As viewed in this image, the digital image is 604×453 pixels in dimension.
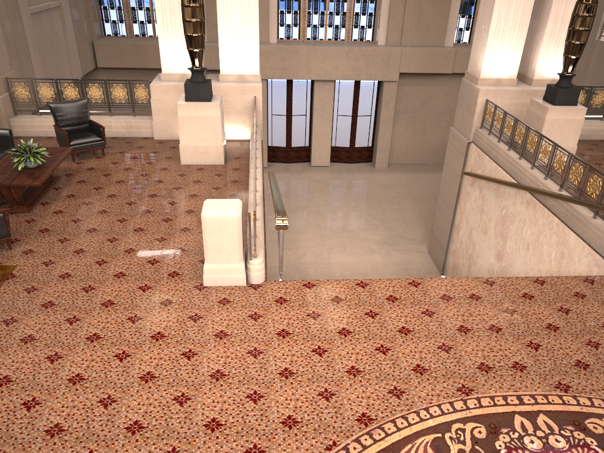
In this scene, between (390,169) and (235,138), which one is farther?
(390,169)

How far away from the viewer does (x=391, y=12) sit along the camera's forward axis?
15.9 m

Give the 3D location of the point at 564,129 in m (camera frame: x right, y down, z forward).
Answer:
(4.34, -1.59, 8.93)

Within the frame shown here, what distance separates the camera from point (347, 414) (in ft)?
12.7

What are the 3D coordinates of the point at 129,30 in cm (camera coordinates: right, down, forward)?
(-506, -571, 1613)

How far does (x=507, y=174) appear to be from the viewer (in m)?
8.74

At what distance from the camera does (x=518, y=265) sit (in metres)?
8.26

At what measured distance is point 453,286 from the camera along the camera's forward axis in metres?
5.56

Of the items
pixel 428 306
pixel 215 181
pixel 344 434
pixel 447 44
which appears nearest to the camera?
pixel 344 434

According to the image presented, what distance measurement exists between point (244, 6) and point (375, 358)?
22.9 feet

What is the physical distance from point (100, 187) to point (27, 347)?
3.67 m

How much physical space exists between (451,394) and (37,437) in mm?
3128

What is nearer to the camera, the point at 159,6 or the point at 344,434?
the point at 344,434

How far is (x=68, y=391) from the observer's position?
4.00 m

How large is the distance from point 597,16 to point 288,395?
14.9 meters

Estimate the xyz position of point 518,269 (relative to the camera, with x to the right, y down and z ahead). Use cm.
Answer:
(341, 68, 825)

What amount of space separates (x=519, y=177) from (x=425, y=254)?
14.1ft

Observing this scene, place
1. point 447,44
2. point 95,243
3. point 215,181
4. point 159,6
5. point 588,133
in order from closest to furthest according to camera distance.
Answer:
point 95,243 → point 215,181 → point 159,6 → point 588,133 → point 447,44

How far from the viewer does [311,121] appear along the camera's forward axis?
56.8 feet

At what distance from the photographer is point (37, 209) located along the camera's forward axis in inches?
276

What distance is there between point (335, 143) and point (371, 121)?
4.39ft

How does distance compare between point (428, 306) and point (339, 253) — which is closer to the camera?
point (428, 306)

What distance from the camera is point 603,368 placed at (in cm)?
443
